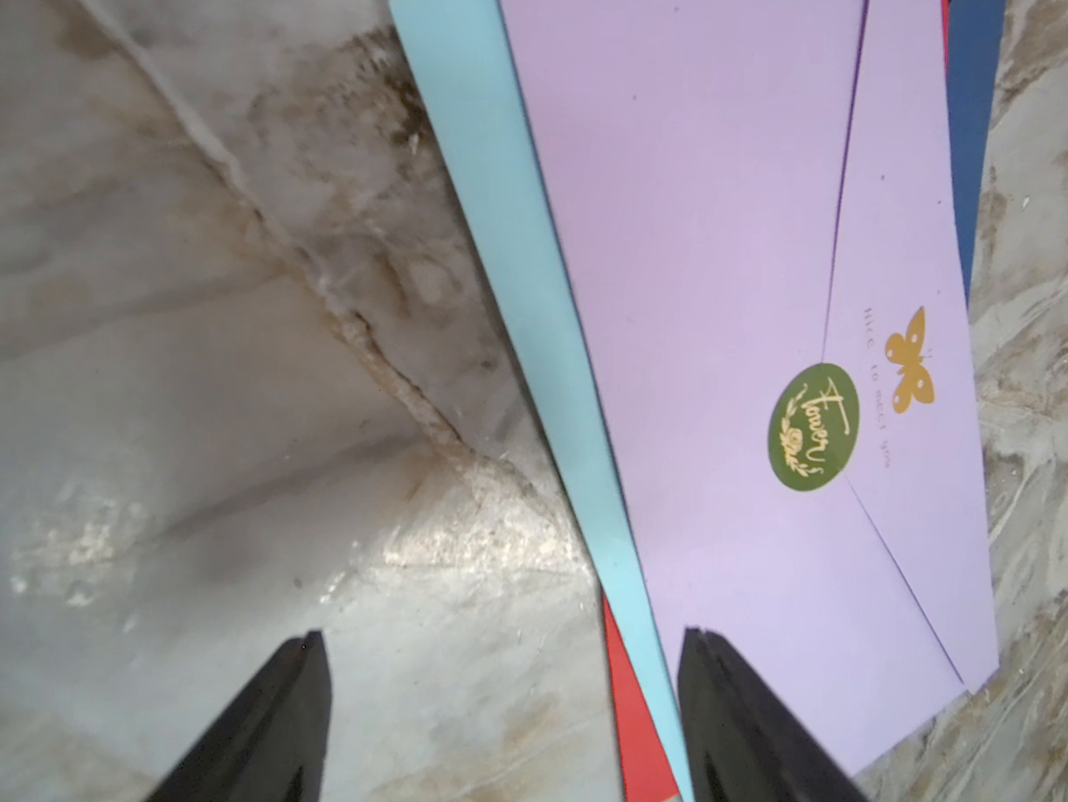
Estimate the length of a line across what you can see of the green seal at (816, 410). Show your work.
Actual size ≈ 3.3 cm
Opposite edges: (803, 490), (824, 363)
Size in pixels = √((824 − 803)² + (490 − 363)²) = 129 px
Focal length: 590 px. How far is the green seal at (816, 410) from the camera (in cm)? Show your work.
Depth = focal length × actual size ÷ size in pixels = 590 × 3.3 ÷ 129 = 15.1 cm
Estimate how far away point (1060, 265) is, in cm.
18.7
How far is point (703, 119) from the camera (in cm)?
12.9
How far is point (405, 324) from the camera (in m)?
0.11
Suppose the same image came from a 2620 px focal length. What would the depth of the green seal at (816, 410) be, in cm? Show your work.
Depth = focal length × actual size ÷ size in pixels = 2620 × 3.3 ÷ 129 = 67.0 cm
